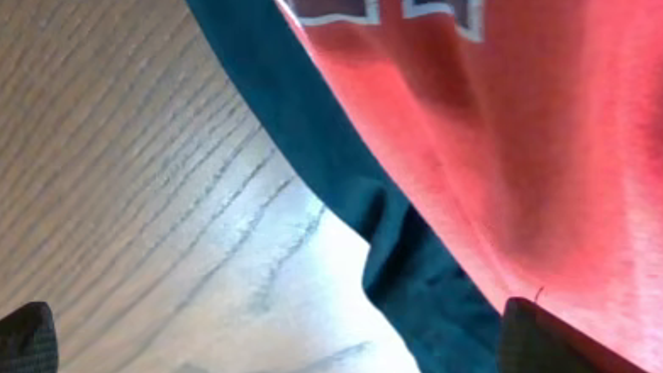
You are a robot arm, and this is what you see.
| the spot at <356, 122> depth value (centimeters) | 10.8 |
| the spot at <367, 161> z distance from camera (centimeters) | 13.7 |
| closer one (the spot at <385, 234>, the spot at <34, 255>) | spot at <385, 234> |
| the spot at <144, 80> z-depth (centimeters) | 16.2 |
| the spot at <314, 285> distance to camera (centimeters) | 20.9 |
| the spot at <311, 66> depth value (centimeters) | 12.5 |
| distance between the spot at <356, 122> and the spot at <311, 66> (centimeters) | 2.5 |
